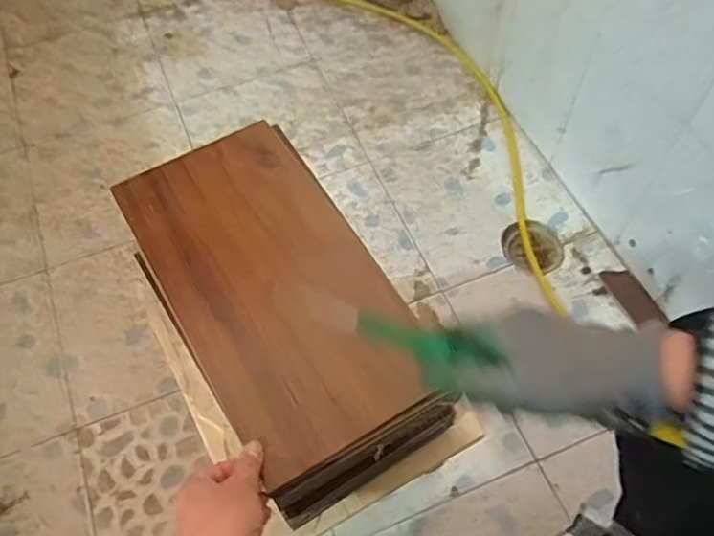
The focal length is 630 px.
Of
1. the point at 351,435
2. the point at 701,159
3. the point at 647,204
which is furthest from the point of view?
the point at 647,204

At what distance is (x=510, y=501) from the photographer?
0.897m

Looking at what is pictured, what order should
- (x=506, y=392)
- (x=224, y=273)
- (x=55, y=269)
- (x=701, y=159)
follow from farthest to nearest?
(x=55, y=269) → (x=701, y=159) → (x=224, y=273) → (x=506, y=392)

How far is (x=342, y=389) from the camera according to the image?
565 millimetres

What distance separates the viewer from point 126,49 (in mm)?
1462

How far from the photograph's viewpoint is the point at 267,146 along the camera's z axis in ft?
2.423

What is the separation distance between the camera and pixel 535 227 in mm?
1169

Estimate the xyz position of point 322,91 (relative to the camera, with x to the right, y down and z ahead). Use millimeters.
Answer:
(-76, -382, 1368)

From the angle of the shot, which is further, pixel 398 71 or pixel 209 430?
pixel 398 71

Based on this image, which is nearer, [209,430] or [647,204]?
[209,430]

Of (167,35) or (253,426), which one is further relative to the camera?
(167,35)

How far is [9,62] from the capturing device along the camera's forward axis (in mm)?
1441

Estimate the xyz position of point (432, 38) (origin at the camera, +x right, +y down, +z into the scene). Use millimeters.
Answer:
(172, -524, 1447)

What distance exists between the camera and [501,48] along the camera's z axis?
4.163 feet

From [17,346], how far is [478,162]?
0.899 meters

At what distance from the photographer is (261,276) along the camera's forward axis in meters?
0.634

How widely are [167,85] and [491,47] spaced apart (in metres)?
0.701

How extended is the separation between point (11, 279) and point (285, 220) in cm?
72.2

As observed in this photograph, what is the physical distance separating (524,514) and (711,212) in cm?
50.1

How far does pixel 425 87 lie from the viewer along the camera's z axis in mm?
1362

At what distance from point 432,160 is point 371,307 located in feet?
2.371

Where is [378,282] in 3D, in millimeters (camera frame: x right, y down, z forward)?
(21, 15, 624)

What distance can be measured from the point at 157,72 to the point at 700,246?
1137 millimetres
